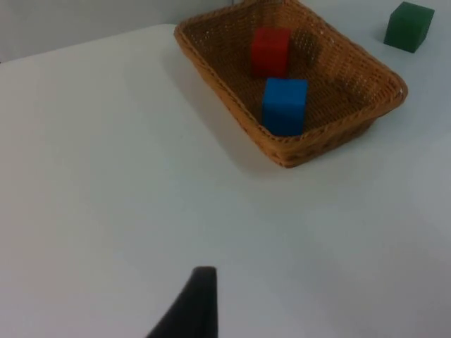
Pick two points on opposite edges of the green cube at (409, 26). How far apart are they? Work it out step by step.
Physical span ≈ 5.9 cm
Edge pixels: (389, 20), (427, 32)
Span in pixels = √((427 - 389)² + (32 - 20)²) = 40 px
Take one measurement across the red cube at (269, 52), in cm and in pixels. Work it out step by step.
Physical span ≈ 4.8 cm
Edge pixels: (252, 51), (287, 53)
Span in pixels = √((287 - 252)² + (53 - 51)²) = 35 px
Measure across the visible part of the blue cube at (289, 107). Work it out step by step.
Physical span ≈ 4.8 cm
Edge pixels: (263, 105), (304, 109)
Span in pixels = √((304 - 263)² + (109 - 105)²) = 41 px
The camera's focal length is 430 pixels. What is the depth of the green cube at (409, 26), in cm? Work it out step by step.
Depth = focal length · physical span / span in pixels = 430 · 5.9 / 40 = 63.4 cm
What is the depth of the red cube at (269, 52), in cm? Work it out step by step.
Depth = focal length · physical span / span in pixels = 430 · 4.8 / 35 = 59.0 cm
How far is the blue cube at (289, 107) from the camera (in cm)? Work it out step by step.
Depth = focal length · physical span / span in pixels = 430 · 4.8 / 41 = 50.3 cm
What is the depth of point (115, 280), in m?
0.43
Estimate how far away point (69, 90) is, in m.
0.62
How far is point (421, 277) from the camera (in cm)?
42.1
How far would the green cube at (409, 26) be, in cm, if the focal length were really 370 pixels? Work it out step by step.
Depth = focal length · physical span / span in pixels = 370 · 5.9 / 40 = 54.6 cm
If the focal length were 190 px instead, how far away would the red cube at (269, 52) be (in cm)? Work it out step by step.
Depth = focal length · physical span / span in pixels = 190 · 4.8 / 35 = 26.1 cm
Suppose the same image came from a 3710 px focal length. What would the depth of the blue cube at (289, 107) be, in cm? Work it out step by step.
Depth = focal length · physical span / span in pixels = 3710 · 4.8 / 41 = 434.3 cm
